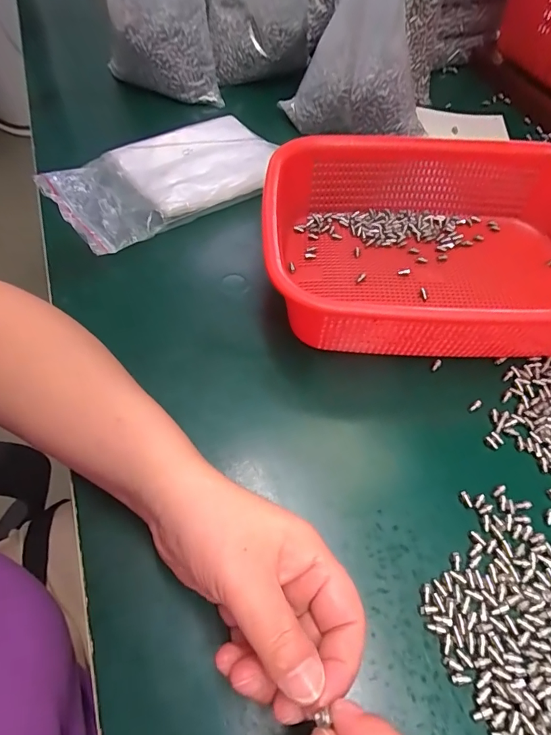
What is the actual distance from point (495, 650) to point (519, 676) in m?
0.01

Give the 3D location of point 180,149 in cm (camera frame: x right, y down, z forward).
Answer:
(-10.4, -23.8, 46.9)

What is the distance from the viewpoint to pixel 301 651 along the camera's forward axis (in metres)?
0.17

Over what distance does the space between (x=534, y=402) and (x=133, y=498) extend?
278 mm

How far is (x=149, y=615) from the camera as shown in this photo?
0.23 m

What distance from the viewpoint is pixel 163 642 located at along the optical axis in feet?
0.75

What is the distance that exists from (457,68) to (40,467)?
0.74 meters

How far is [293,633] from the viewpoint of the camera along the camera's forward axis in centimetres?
17.2

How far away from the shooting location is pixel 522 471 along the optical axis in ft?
0.93

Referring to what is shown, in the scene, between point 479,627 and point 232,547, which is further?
point 479,627

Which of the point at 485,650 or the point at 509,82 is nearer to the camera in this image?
the point at 485,650

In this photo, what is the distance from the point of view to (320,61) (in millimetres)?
461

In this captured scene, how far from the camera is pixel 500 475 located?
0.28 metres

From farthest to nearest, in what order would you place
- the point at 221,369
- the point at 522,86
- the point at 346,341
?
the point at 522,86
the point at 221,369
the point at 346,341

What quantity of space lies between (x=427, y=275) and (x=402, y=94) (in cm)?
22.1

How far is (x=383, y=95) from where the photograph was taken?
442 millimetres

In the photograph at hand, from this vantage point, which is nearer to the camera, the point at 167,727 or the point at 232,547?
the point at 232,547

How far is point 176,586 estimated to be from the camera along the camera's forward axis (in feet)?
0.79

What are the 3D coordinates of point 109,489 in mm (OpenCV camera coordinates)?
(-93, 68, 241)

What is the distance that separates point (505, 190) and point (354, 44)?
0.20m

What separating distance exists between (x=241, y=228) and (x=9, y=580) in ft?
1.14

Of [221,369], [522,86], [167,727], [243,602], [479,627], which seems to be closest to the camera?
[243,602]

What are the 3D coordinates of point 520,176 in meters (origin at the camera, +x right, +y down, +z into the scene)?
(0.217, -0.169, 0.381)
